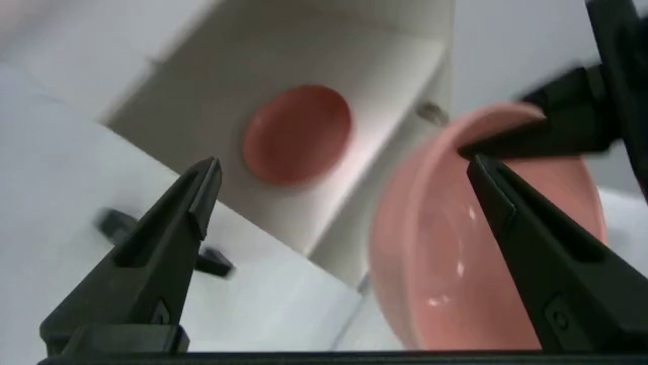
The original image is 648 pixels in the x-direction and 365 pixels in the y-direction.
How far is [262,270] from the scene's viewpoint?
32.3cm

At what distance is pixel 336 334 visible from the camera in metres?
0.588

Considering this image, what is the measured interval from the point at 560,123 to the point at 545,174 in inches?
1.43

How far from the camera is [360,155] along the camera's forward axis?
1.533 feet

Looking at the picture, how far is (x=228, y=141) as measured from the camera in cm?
54.1

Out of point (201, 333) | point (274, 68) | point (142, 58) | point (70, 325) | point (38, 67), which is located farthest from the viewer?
point (274, 68)

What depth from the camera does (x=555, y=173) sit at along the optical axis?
7.03 inches

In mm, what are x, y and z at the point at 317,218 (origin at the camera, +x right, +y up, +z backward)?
(-10, -39, -443)

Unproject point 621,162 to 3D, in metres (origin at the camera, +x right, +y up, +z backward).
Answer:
(0.469, 0.042, -0.524)

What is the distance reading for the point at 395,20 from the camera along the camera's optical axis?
0.492 meters

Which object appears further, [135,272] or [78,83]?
[78,83]

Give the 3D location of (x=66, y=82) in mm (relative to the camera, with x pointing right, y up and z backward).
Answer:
(-113, 47, -144)

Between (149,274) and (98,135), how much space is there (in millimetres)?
120

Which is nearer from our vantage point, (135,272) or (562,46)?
(135,272)

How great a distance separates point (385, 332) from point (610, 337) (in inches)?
27.48

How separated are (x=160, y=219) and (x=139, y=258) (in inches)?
0.55

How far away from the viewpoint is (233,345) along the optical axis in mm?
336

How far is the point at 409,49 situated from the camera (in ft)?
1.688

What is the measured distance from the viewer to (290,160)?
0.477 m

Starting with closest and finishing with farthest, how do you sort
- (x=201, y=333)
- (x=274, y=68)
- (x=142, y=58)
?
(x=142, y=58), (x=201, y=333), (x=274, y=68)

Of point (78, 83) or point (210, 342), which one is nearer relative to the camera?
point (78, 83)

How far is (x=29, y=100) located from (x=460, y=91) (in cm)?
54.9

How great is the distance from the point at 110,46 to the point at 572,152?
8.76 inches
